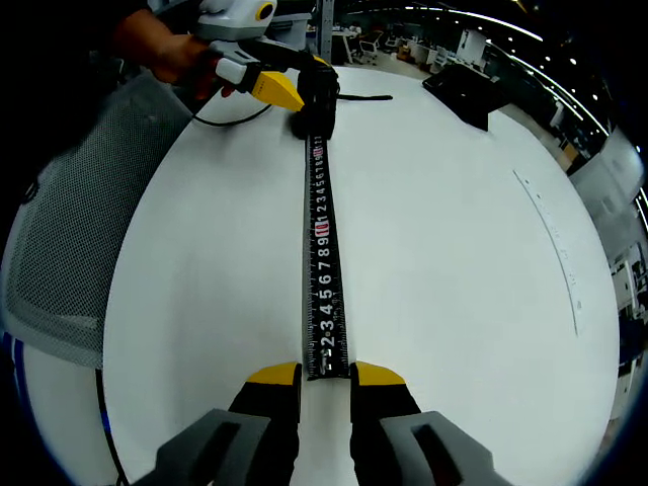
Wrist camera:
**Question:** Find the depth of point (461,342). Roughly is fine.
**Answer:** about 14 centimeters

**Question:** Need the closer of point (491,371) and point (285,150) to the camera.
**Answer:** point (491,371)

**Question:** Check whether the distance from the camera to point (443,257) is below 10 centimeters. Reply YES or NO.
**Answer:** NO

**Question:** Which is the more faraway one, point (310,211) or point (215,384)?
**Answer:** point (310,211)

